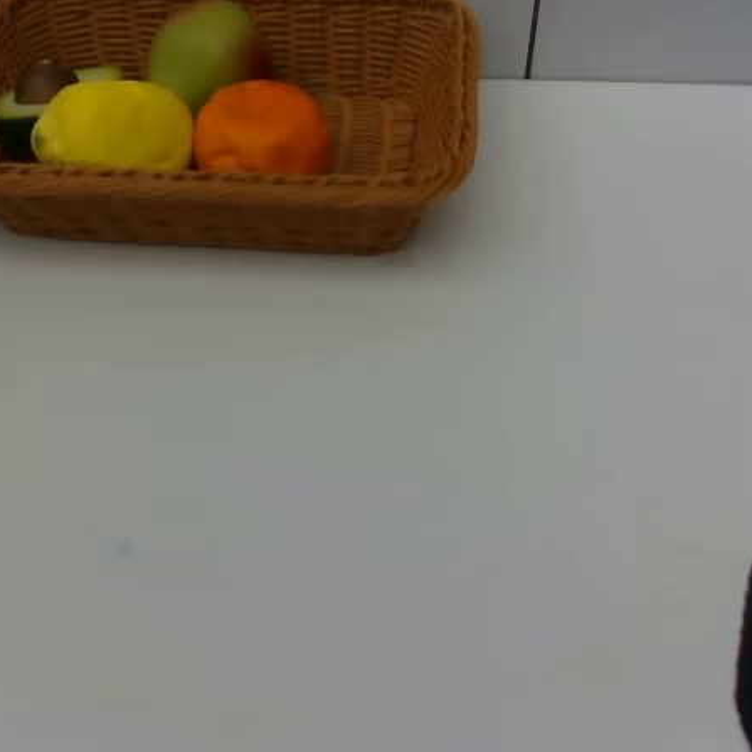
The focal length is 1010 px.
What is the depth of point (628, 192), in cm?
59.5
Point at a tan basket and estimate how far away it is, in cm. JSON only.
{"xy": [386, 58], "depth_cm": 62.9}
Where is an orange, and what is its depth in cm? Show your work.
Position in the image: (263, 125)
Edges: (195, 127), (327, 127)
Apparent span = 327 - 195 = 132 px
Physical span ≈ 7.2 cm
Depth = focal length * physical span / apparent span = 1010 * 7.2 / 132 = 55.1 cm
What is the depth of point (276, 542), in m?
0.436
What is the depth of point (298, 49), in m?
0.632
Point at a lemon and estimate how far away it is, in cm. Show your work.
Position in the image: (113, 125)
Edges: (40, 120), (193, 128)
Apparent span = sqrt((193 - 40)^2 + (128 - 120)^2) = 153 px
Physical span ≈ 8.0 cm
Depth = focal length * physical span / apparent span = 1010 * 8.0 / 153 = 52.8 cm
